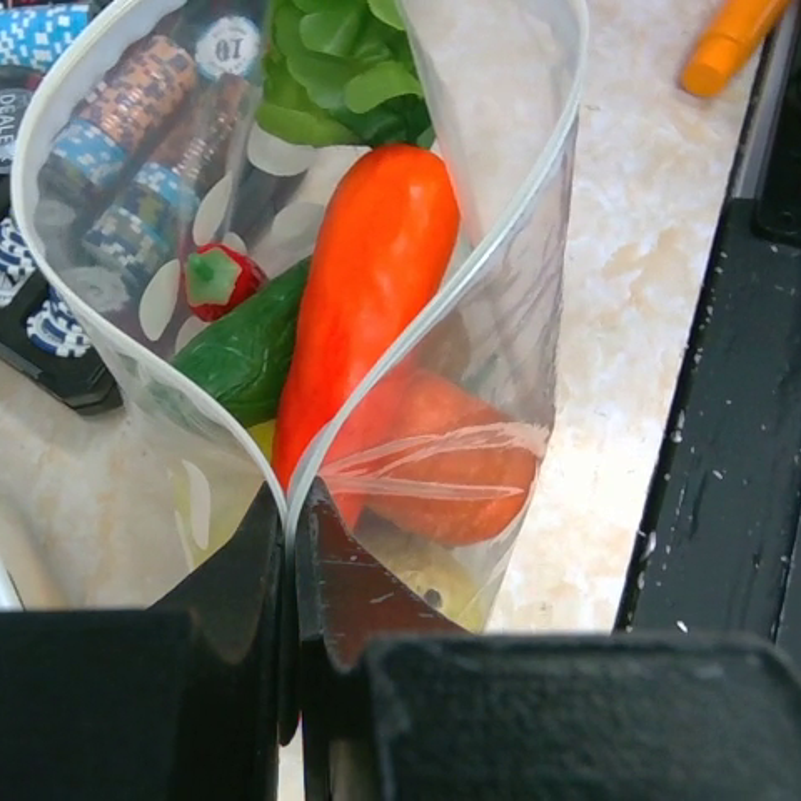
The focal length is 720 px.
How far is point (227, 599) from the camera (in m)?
0.085
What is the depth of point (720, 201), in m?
0.409
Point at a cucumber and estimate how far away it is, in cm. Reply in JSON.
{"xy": [237, 357], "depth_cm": 20.6}
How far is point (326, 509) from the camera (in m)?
0.124
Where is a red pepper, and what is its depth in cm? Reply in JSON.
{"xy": [227, 267], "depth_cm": 21.1}
